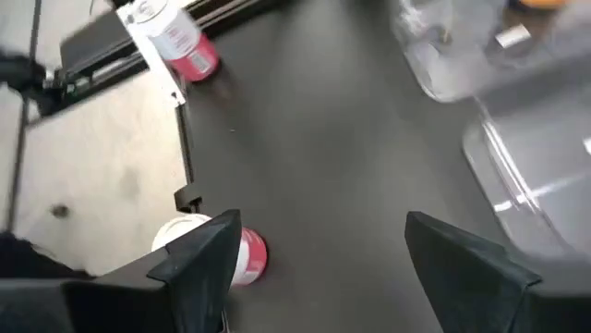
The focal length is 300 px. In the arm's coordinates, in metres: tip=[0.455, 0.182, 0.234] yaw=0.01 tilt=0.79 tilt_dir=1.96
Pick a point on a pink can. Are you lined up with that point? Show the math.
Pink can: at (252, 258)
Where the gripper would land if it went straight down: (382, 260)
Error right in the image ≈ -0.122 m
Error up in the image ≈ 0.001 m
Image right, in the arm's axes = (cos(yaw), sin(yaw)) = (cos(0.01), sin(0.01)) = (1.000, 0.010)
Image up, in the arm's axes = (-sin(yaw), cos(yaw)) = (-0.010, 1.000)
Move = error right · image right + error up · image up = -0.122 · (1.000, 0.010) + 0.001 · (-0.010, 1.000) = (-0.122, 0.000) m
New position = tip + move = (0.455, 0.182) + (-0.122, 0.000) = (0.333, 0.182) m
Distance to move = √((-0.122)² + 0.000²) = 0.122 m
Lined up (within 0.02 m)? 0.122 ≥ 0.02, so no
